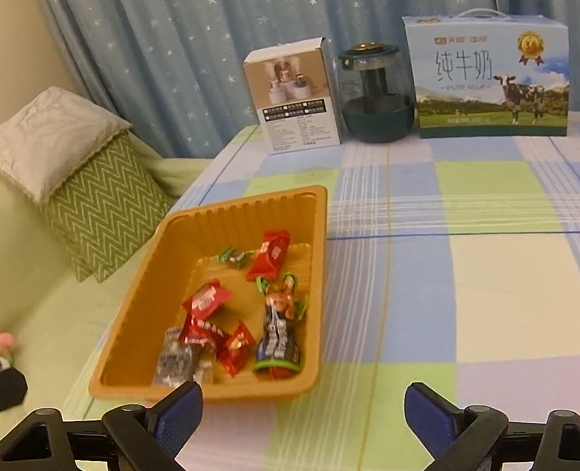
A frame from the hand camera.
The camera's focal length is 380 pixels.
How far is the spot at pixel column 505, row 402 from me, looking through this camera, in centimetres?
26.0
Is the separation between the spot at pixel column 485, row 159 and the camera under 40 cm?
Nope
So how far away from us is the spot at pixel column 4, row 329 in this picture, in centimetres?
105.8
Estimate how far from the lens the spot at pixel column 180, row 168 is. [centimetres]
131.5
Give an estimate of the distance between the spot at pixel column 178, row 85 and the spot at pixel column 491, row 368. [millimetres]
1283
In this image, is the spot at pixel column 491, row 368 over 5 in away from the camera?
Yep
